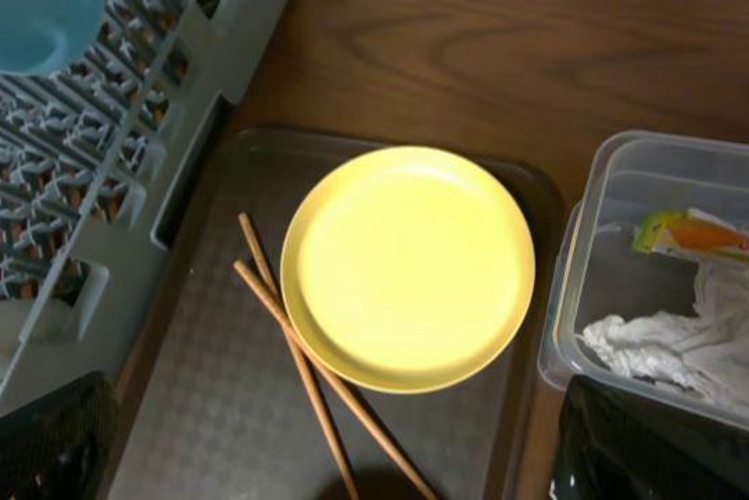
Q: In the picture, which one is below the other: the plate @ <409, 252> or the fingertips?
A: The fingertips
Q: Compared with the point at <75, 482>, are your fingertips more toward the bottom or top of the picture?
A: Top
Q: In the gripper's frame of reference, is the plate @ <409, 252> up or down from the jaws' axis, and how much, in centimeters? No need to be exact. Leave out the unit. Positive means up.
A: -8
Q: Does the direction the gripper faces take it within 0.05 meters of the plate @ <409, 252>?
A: No
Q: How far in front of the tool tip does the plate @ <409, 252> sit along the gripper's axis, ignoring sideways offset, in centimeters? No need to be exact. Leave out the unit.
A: 25
